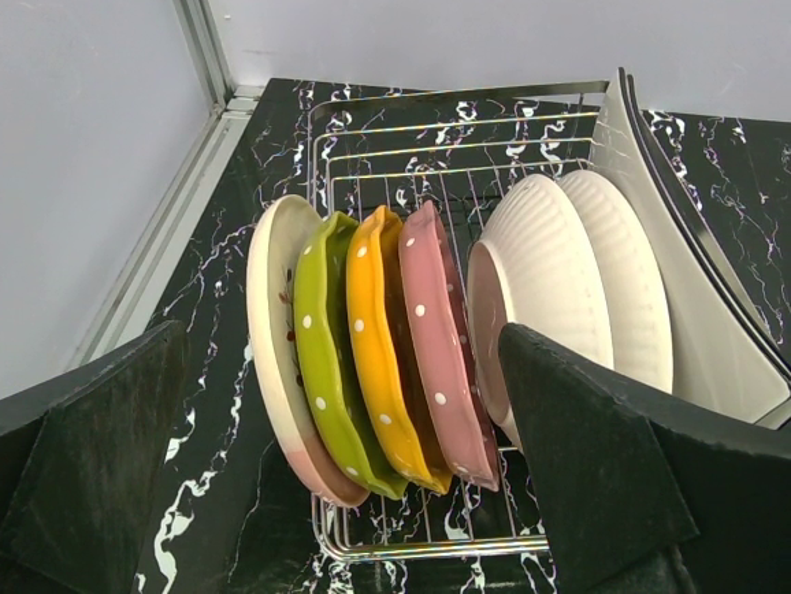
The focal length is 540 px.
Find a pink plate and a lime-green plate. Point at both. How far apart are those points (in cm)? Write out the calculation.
Pink plate: pixel (430, 278), depth ≈ 29.2 cm
Lime-green plate: pixel (327, 364), depth ≈ 28.2 cm
Offset in the image plane ≈ 7.2 cm
Depth offset = 29.2 - 28.2 = 1.0 cm
Total distance = sqrt(offset in the image plane^2 + depth offset^2) = sqrt(7.2^2 + 1.0^2) = 7.3 cm
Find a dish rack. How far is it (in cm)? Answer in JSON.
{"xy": [372, 159], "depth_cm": 63.0}
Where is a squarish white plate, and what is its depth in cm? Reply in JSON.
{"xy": [619, 241], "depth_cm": 27.9}
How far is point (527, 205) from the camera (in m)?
0.319
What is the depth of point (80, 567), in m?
0.090
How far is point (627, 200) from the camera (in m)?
0.295
